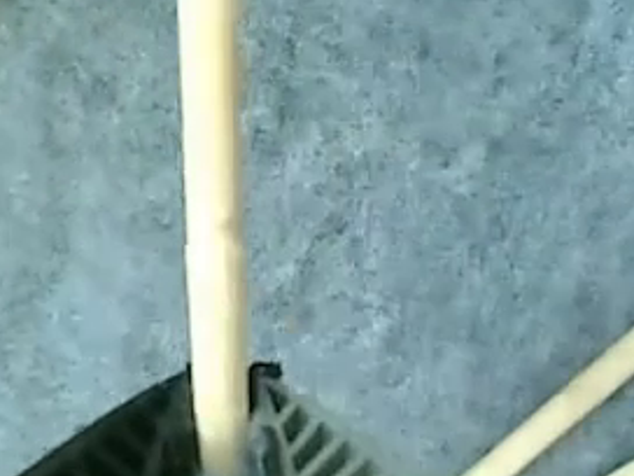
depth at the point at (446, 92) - 6.1 in
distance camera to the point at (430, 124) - 6.2 in
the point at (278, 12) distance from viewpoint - 5.9 in
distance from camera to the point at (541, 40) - 6.0 in
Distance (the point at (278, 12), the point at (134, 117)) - 1.1 in
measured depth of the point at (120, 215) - 6.5 in
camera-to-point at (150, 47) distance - 6.0 in
